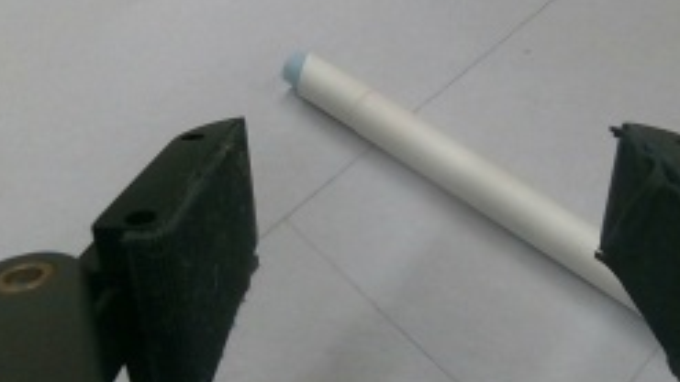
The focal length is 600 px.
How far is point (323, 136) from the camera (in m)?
0.176
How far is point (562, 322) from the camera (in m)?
0.148
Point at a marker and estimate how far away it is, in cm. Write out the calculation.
Location: (455, 171)
Edge pixels: (457, 196), (483, 157)
Span in pixels = √((483 − 457)² + (196 − 157)²) = 47 px
Actual span ≈ 1.2 cm
Depth = focal length × actual span / span in pixels = 600 × 1.2 / 47 = 15.3 cm
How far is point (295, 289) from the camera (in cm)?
15.3
